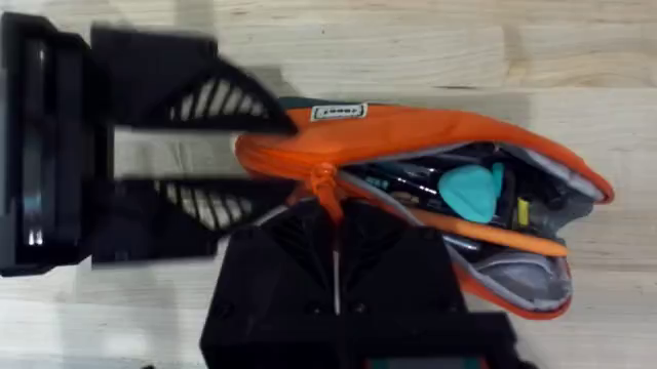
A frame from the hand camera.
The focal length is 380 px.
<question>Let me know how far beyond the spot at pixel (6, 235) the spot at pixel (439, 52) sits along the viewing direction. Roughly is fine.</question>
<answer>Relative to the spot at pixel (6, 235), the spot at pixel (439, 52) is further back by 14 cm.</answer>
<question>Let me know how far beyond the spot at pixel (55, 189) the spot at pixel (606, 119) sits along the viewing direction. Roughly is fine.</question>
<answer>Relative to the spot at pixel (55, 189), the spot at pixel (606, 119) is further back by 13 cm.</answer>
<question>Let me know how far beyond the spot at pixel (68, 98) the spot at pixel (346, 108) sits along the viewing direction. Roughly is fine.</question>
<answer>Relative to the spot at pixel (68, 98), the spot at pixel (346, 108) is further back by 9 cm.</answer>
